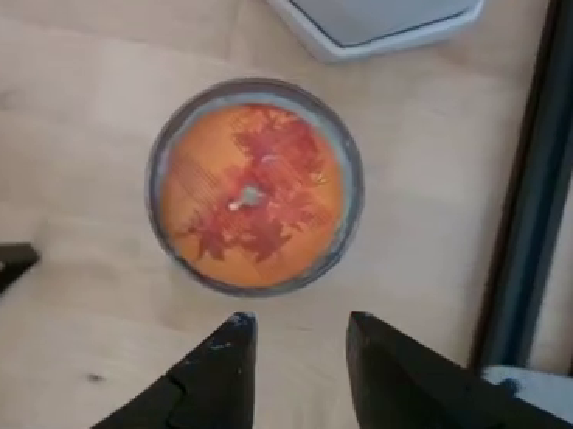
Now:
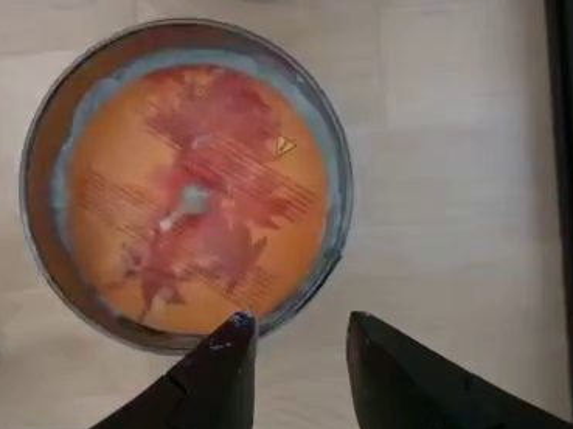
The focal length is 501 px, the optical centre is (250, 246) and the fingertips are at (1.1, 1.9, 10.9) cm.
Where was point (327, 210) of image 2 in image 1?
[336, 229]
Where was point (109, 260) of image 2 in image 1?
[182, 217]
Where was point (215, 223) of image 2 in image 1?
[260, 214]
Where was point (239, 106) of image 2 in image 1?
[300, 144]
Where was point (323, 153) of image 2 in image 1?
[345, 192]
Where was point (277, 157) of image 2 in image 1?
[314, 185]
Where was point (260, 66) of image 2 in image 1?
[321, 123]
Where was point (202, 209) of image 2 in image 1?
[255, 203]
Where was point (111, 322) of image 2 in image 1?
[173, 257]
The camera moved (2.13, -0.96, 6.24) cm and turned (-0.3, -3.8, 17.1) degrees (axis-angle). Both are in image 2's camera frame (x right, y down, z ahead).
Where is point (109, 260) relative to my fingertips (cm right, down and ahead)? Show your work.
Same point in image 1: (182, 217)
Lens distortion: small
Corrected for the turn = (182, 217) rotated by (0.3, 3.8, -17.1) degrees = (209, 231)
Shift in x = 209 - 109 = 100 px
Pixels from centre = 209 - 250 = -41 px
Depth = (focal length * move right - pixels from centre * move ahead) / shift = (501 * 2.13 - (-41) * 6.24) / 100 = (1067.13 - (-255.84)) / 100 = 1322.97 / 100 = 13.2 cm
Right of the camera = (x - centre x) * depth / focal length = (109 - 250) * 13.2 / 501 = -3.7 cm
Down from the camera = (y - centre y) * depth / focal length = (260 - 246) * 13.2 / 501 = 0.4 cm
From the fingertips = (right, down, depth) - fingertips = (-3.7, 0.4, 13.2) - (1.1, 1.9, 10.9) = (-4.8, -1.5, 2.3) cm
Between the fingers? no
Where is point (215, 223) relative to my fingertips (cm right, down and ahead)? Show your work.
Same point in image 1: (260, 214)
Lens distortion: small
Corrected for the turn = (260, 214) rotated by (0.3, 3.8, -17.1) degrees = (283, 205)
Shift in x = 283 - 215 = 68 px
Pixels from centre = 283 - 250 = 33 px
Depth = (focal length * move right - pixels from centre * move ahead) / shift = (501 * 2.13 - 33 * 6.24) / 68 = (1067.13 - 205.92) / 68 = 861.21 / 68 = 12.7 cm
Right of the camera = (x - centre x) * depth / focal length = (215 - 250) * 12.7 / 501 = -0.9 cm
Down from the camera = (y - centre y) * depth / focal length = (223 - 246) * 12.7 / 501 = -0.6 cm
From the fingertips = (right, down, depth) - fingertips = (-0.9, -0.6, 12.7) - (1.1, 1.9, 10.9) = (-2.0, -2.5, 1.8) cm
Between the fingers? no
